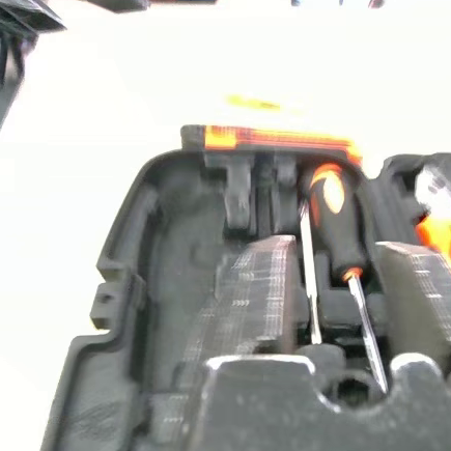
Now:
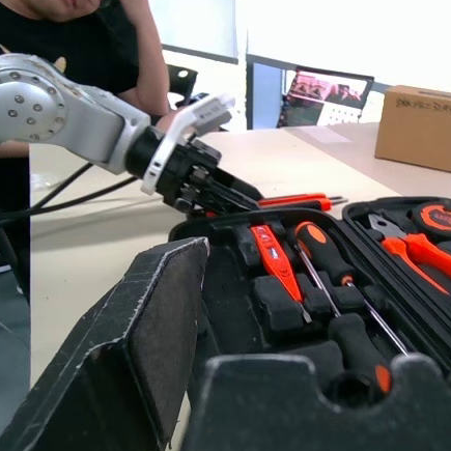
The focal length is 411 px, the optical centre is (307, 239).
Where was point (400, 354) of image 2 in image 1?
hidden
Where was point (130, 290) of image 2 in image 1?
on the gripper
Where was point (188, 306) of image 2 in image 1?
on the gripper
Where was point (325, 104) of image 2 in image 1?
out of view
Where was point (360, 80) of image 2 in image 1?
out of view
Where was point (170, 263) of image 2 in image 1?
on the gripper
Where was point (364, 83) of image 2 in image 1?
out of view
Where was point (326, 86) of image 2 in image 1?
out of view
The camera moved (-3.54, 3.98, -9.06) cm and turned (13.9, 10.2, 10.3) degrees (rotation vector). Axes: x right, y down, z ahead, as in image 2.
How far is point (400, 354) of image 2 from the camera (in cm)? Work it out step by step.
Same point in image 1: hidden, so can't triangulate
Depth ≈ 23.7 cm
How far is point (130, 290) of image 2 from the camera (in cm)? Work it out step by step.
Same point in image 1: it moves with the camera, so can't triangulate
Depth ≈ 6.6 cm
